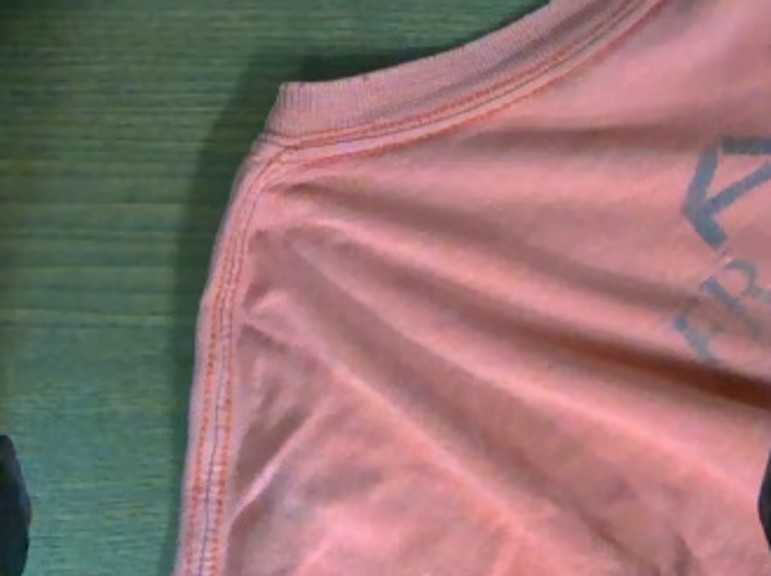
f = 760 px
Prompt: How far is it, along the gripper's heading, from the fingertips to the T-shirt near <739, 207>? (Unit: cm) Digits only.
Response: 13.9

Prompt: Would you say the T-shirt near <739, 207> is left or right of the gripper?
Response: right

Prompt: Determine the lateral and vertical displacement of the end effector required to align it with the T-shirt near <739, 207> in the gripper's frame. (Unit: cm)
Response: right by 10.5 / down by 3.1

